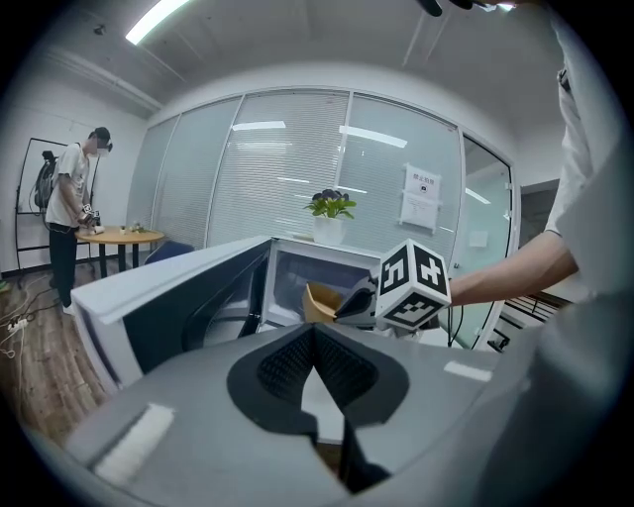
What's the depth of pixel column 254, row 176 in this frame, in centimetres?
Maybe 112.9 cm.
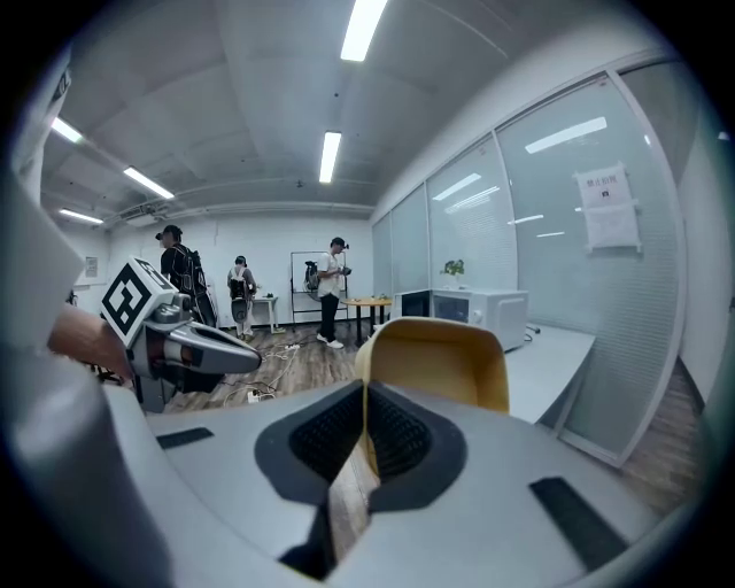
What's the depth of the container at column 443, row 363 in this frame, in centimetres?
Maybe 15.9 cm.
